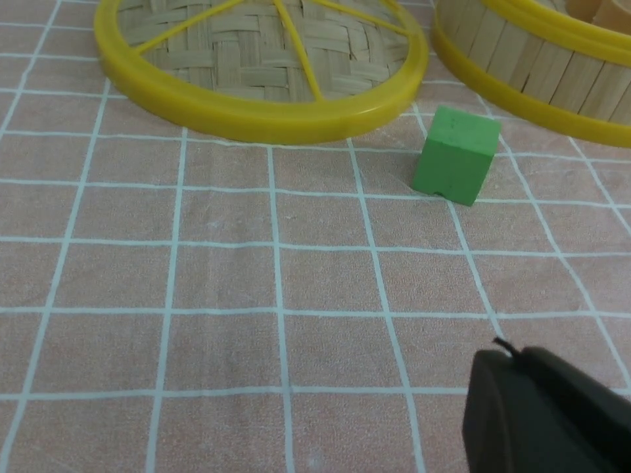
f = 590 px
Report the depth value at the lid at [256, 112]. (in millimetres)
331 millimetres
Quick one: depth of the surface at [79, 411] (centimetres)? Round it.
21 centimetres
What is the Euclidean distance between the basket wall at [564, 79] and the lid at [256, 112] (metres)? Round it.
0.19 metres
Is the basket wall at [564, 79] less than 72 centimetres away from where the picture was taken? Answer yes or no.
yes
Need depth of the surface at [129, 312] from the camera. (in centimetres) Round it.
24 centimetres
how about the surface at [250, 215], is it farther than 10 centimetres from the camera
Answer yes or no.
yes
